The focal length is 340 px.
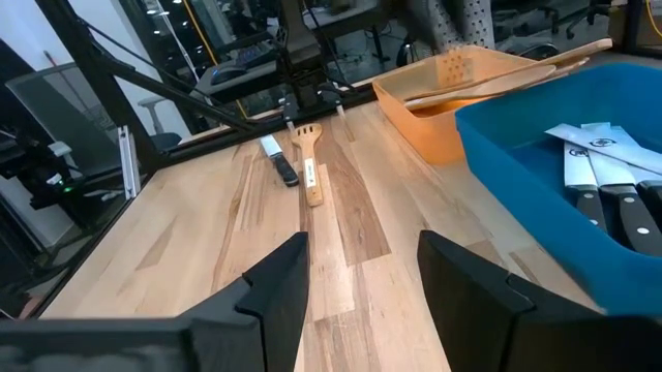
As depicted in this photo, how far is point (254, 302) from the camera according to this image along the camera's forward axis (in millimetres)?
63

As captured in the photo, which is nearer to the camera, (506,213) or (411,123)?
(506,213)

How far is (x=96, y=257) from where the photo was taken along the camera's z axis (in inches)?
18.38

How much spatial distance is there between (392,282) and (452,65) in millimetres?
463

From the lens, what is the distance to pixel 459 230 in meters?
0.32

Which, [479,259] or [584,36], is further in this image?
[584,36]

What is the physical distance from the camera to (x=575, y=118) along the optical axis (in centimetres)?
38.3

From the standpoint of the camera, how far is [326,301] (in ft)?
0.94

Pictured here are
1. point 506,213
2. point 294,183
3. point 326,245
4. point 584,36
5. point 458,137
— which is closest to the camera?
point 506,213

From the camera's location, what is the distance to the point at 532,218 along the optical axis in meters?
0.27

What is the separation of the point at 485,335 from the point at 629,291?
181mm

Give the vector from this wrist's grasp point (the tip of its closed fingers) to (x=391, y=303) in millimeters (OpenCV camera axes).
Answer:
(32, 76, 158)

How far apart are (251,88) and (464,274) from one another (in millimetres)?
1091

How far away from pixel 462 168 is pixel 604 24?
406.8 cm

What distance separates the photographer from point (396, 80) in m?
0.62

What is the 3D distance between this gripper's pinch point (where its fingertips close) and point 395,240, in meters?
0.23

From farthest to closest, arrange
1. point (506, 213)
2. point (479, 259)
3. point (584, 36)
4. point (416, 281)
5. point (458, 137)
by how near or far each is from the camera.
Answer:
point (584, 36) → point (458, 137) → point (506, 213) → point (416, 281) → point (479, 259)

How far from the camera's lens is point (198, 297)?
1.107 feet

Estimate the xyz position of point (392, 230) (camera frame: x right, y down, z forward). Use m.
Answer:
(0.055, 0.046, 0.342)

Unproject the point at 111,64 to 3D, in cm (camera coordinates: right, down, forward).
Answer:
(-41.8, -22.2, 60.7)

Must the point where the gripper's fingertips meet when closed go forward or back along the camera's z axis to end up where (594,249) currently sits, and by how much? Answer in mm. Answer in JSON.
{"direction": "forward", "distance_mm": 89}

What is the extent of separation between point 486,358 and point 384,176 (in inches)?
14.71

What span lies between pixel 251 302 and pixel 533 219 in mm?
269

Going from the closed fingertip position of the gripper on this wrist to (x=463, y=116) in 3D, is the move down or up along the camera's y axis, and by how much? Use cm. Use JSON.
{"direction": "up", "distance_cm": 9.5}

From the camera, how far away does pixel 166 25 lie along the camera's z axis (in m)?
3.31

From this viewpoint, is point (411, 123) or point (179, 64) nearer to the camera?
point (411, 123)

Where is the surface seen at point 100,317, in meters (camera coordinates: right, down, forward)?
(-0.249, 0.139, 0.347)
